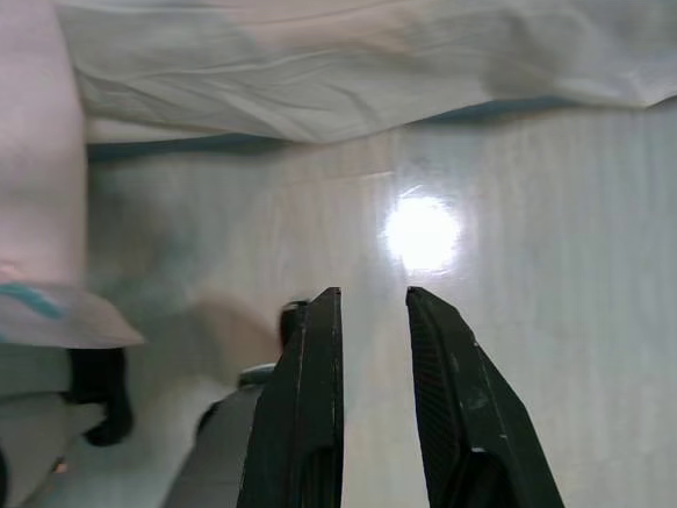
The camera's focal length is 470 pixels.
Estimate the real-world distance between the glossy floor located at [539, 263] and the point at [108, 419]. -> about 22.6 in
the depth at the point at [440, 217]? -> about 23.9 in
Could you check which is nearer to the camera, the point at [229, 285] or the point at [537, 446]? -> the point at [537, 446]
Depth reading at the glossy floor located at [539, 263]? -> about 24.3 in
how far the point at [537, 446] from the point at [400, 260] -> about 21.5 in
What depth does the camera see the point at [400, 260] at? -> about 24.1 in
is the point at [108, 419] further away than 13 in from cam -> yes
